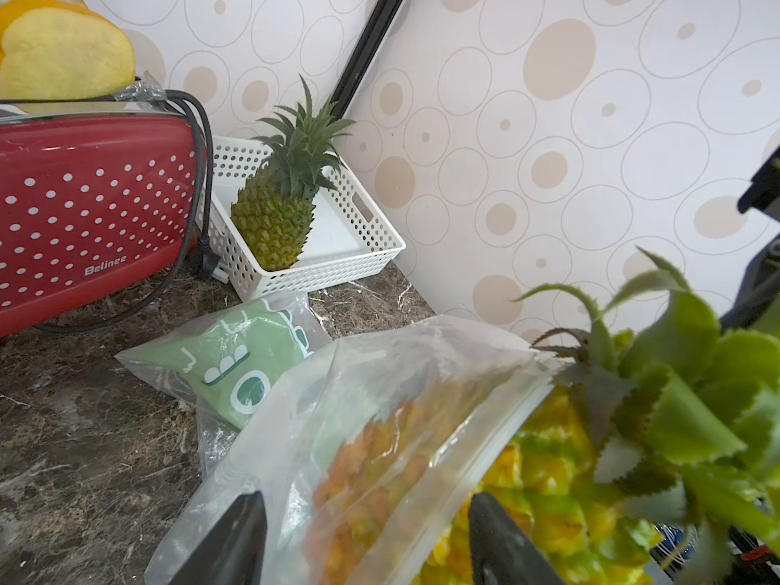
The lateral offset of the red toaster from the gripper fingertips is 24.6 centimeters left.
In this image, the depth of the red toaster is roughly 25.7 centimeters.
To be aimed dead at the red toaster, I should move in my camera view up.
